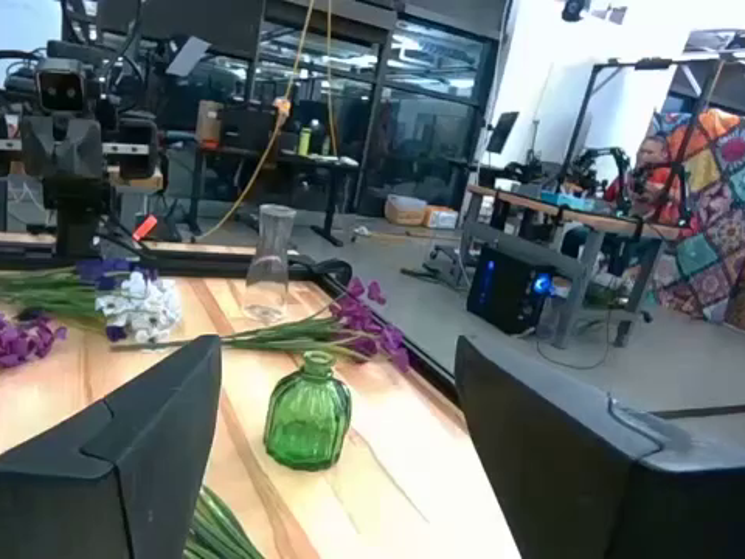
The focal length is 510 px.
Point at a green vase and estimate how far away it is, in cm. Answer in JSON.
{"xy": [308, 424], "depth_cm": 37.6}
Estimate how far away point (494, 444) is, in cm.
9.0
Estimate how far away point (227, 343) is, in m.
0.560
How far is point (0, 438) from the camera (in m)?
0.355
